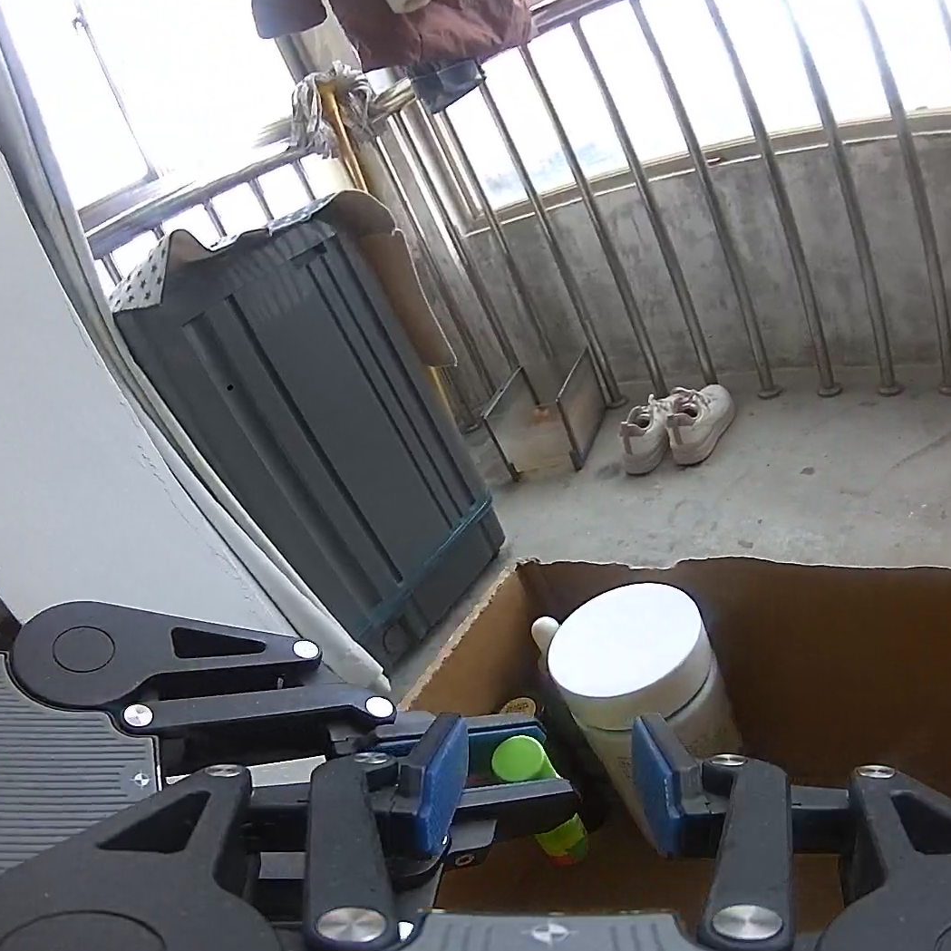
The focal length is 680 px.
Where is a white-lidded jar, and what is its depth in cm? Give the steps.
Location: (634, 651)
Endpoints: (583, 729), (713, 654)
Size in pixels = √((713 - 583)² + (729 - 654)²) = 150 px
True size ≈ 4.5 cm
Depth = focal length · true size / size in pixels = 680 · 4.5 / 150 = 20.4 cm
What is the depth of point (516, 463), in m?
1.518
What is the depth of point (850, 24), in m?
0.804
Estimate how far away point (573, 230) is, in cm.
141.5
